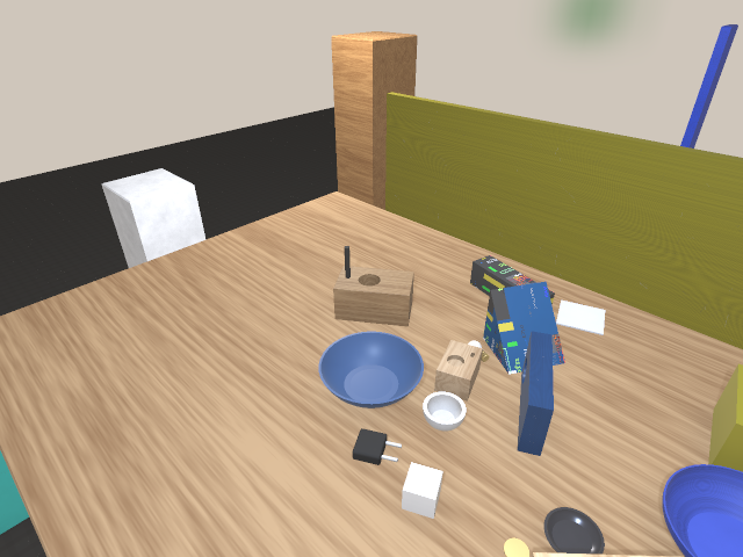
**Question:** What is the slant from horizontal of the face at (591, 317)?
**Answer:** 0 degrees

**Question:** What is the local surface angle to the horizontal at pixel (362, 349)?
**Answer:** 49 degrees

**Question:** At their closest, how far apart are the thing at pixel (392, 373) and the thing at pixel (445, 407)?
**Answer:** 2 cm

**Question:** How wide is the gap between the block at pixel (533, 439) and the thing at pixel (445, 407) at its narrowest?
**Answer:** 6 cm

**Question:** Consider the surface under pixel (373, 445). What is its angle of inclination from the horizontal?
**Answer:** 0 degrees

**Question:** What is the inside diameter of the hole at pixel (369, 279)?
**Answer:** 3 cm

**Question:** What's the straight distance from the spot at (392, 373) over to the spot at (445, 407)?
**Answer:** 9 cm

